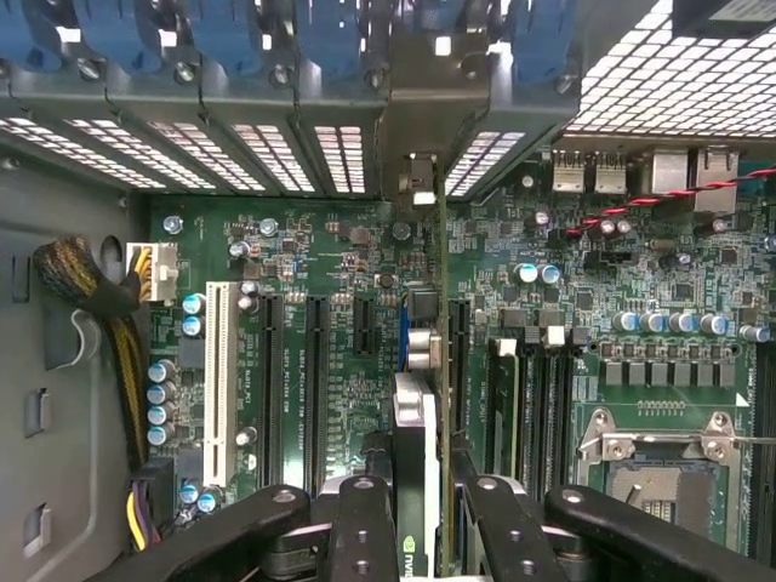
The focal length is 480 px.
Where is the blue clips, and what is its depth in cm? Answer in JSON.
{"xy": [232, 30], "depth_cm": 8.7}
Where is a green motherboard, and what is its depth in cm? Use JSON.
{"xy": [327, 254], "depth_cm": 21.0}
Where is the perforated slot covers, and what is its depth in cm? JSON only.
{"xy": [182, 150], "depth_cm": 14.0}
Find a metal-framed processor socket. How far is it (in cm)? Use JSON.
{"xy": [642, 455], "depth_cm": 21.3}
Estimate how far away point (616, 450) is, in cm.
21.1
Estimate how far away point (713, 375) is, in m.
0.211
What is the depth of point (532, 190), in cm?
21.1
